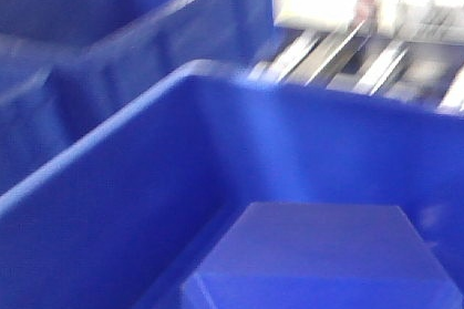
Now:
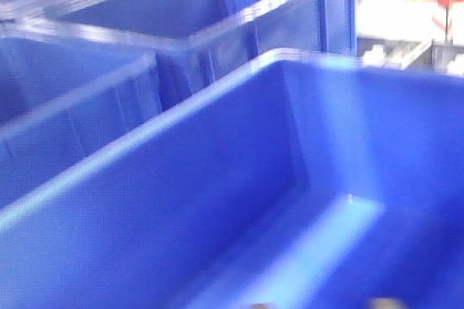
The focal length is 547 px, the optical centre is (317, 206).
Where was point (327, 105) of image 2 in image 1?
[250, 124]
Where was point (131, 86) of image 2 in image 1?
[24, 111]
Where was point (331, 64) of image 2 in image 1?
[249, 80]
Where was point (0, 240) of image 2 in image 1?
out of view
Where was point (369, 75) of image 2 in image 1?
[294, 94]
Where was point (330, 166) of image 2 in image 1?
[259, 186]
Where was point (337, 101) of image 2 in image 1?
[261, 120]
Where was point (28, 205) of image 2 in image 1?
out of view
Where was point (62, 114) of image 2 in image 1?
out of view
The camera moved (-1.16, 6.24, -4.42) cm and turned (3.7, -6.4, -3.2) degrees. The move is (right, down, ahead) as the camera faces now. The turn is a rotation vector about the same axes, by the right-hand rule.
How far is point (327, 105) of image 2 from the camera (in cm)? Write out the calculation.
Match in image 1: (250, 124)
Lens distortion: small
Without the rotation = (250, 124) rotated by (-3.7, 6.4, 3.2) degrees = (315, 158)
Disparity in y = 158 - 105 = 53 px
Pixels from centre = 158 - 206 = -48 px
Depth = (focal length * move down - pixels from centre * move ahead) / disparity = (547 * 6.24 - (-48) * (-4.42)) / 53 = (3413.28 - 212.16) / 53 = 3201.12 / 53 = 60.4 cm
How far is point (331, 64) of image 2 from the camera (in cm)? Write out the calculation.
Match in image 1: (249, 80)
Lens distortion: small
Without the rotation = (249, 80) rotated by (-3.7, 6.4, 3.2) degrees = (317, 116)
Disparity in y = 116 - 64 = 52 px
Pixels from centre = 116 - 206 = -90 px
Depth = (focal length * move down - pixels from centre * move ahead) / disparity = (547 * 6.24 - (-90) * (-4.42)) / 52 = (3413.28 - 397.8) / 52 = 3015.48 / 52 = 58.0 cm
